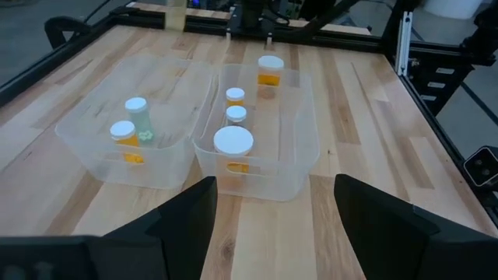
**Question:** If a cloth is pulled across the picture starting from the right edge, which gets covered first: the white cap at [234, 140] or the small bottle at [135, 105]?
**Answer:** the white cap

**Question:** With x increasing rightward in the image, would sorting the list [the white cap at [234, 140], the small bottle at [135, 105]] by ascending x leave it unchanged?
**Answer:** no

